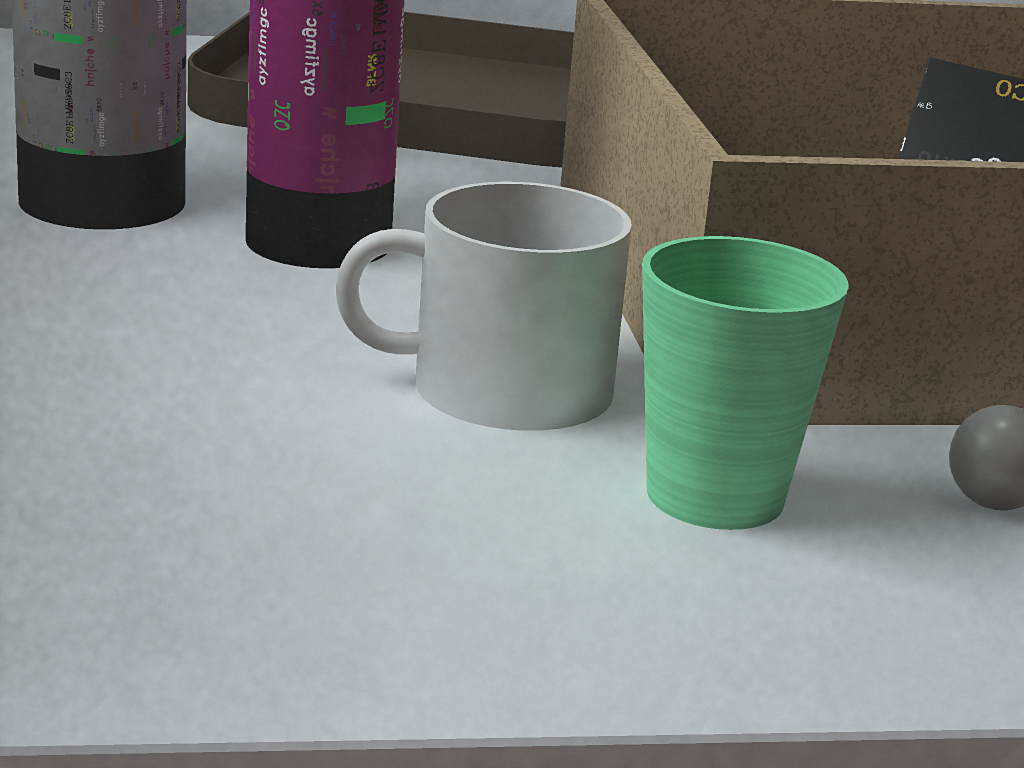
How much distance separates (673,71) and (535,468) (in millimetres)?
364

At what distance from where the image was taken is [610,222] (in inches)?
33.63

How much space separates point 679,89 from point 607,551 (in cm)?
42.3

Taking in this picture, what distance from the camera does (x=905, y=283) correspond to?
2.728 ft

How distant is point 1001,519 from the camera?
785 mm

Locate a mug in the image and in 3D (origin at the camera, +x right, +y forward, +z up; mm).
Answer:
[507, 303], at (-2, 803, 33)

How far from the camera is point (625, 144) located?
0.949 metres

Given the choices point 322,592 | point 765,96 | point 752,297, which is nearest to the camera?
point 322,592

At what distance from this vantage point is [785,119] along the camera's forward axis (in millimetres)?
1105

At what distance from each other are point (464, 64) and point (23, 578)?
72.7 centimetres

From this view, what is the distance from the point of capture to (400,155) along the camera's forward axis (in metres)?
1.156

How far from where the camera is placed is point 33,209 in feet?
3.324

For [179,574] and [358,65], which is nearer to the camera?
[179,574]

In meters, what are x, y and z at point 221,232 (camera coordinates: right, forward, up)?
(-0.152, 1.016, 0.079)

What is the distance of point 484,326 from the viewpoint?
810 mm

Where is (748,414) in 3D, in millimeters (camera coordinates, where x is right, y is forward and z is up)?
(89, 732, -11)

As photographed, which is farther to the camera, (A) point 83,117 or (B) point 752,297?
(A) point 83,117

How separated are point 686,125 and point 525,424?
0.147 meters
